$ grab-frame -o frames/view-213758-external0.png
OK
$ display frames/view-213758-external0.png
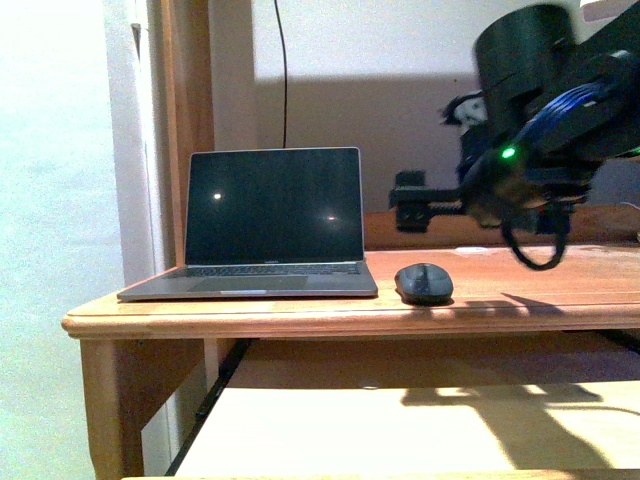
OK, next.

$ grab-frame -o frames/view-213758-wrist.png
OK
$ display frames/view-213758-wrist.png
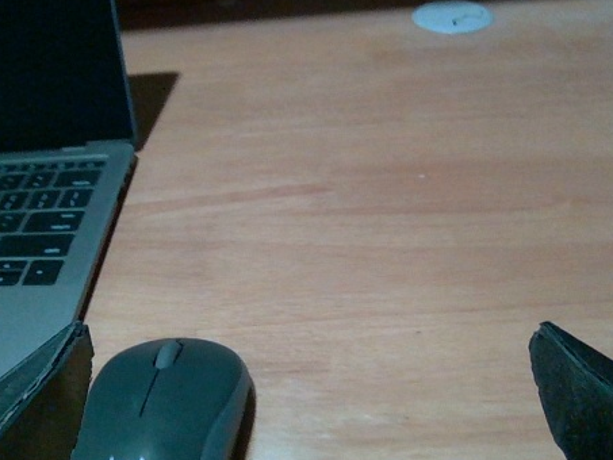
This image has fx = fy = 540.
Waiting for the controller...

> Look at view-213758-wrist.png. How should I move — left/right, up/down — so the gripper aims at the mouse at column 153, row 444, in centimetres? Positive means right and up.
-4.2, -7.2
